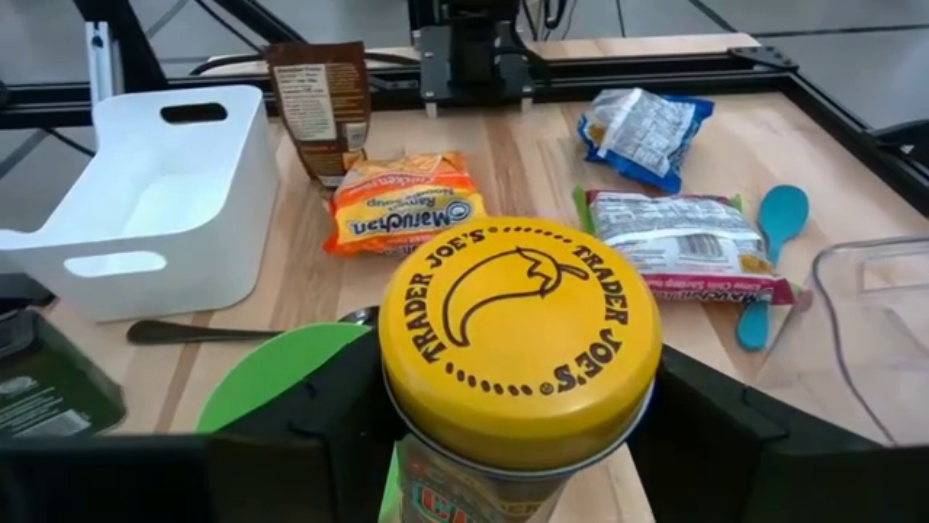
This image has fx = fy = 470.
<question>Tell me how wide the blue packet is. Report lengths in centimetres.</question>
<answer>9.4</answer>
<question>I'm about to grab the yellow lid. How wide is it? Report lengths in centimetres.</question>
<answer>4.4</answer>
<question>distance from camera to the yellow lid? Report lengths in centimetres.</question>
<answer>7.5</answer>
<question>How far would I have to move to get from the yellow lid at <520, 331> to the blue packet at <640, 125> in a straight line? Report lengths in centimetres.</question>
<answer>39.3</answer>
